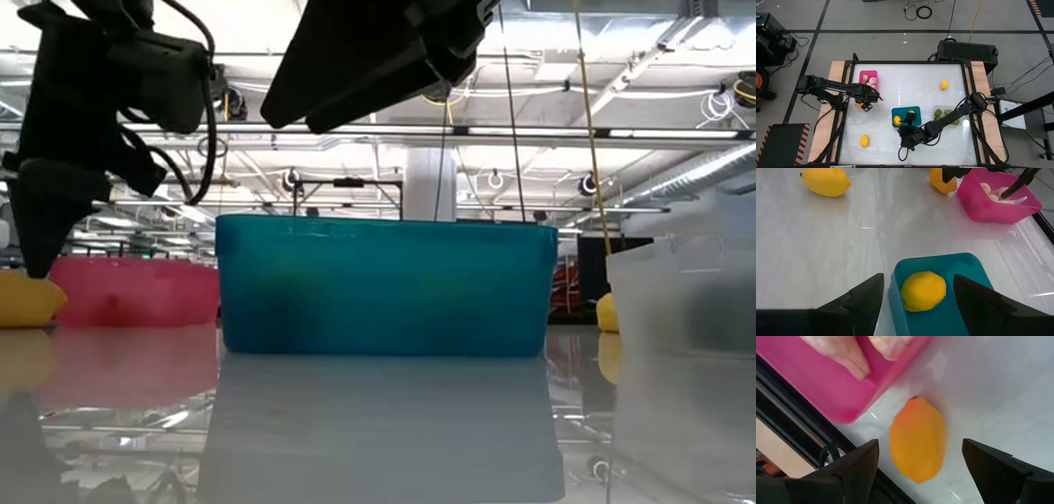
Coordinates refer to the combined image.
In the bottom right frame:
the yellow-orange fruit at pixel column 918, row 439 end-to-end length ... 7.4 cm
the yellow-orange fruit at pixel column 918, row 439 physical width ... 4.7 cm
